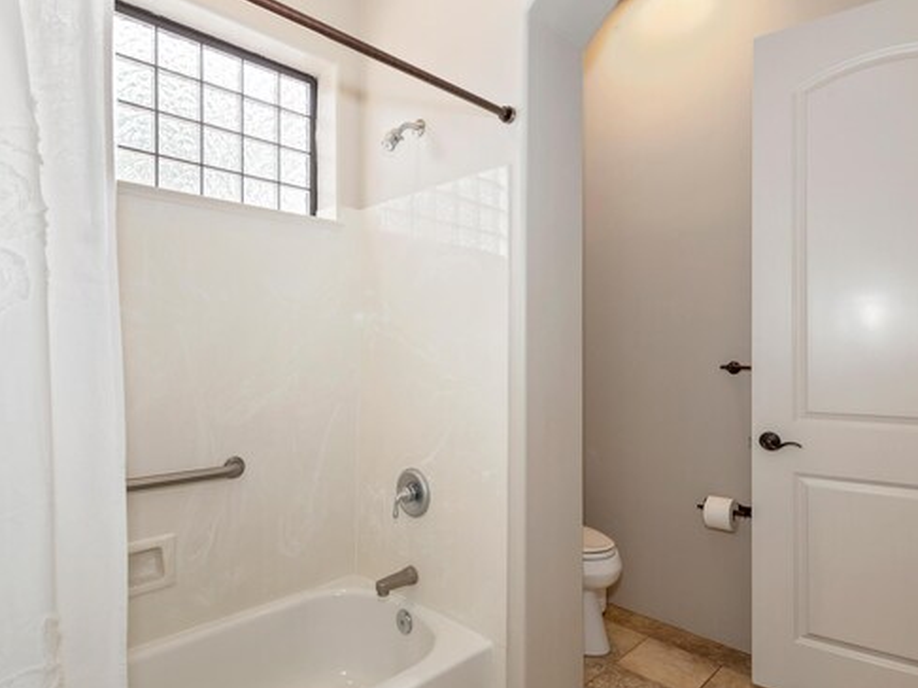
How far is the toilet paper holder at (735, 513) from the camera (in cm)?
211.9
